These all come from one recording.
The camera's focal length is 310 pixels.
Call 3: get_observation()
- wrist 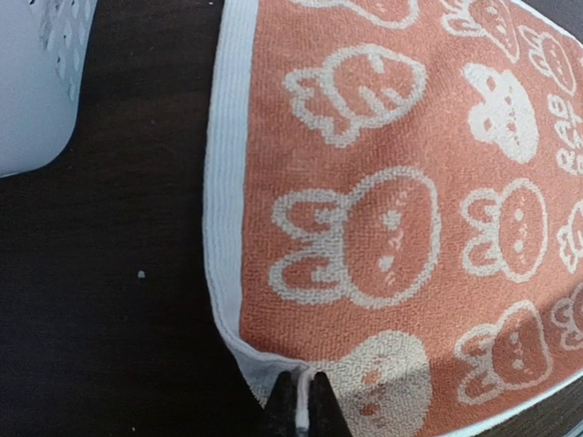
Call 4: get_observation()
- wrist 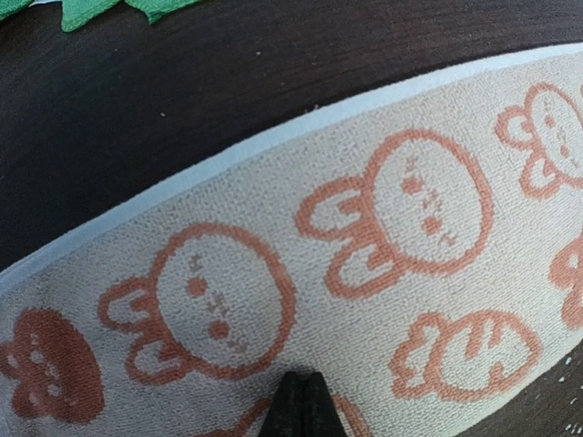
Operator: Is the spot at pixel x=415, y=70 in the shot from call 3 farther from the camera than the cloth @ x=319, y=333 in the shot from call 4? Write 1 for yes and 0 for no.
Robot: 1
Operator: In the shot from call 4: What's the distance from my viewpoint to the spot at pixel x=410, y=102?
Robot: Approx. 9.8 centimeters
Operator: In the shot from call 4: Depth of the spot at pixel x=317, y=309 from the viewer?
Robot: Approx. 9.0 centimeters
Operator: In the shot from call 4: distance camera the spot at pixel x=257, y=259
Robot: Approx. 9.1 centimeters
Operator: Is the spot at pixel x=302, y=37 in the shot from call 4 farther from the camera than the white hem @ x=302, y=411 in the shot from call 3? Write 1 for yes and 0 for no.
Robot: 1
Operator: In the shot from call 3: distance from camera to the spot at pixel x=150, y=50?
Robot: Approx. 9.3 centimeters
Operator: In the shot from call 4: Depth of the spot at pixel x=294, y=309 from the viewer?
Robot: Approx. 9.0 centimeters
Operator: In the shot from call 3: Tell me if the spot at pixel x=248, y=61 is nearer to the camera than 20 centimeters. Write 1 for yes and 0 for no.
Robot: 1
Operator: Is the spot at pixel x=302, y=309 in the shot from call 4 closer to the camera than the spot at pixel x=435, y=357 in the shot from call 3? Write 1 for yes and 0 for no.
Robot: 1
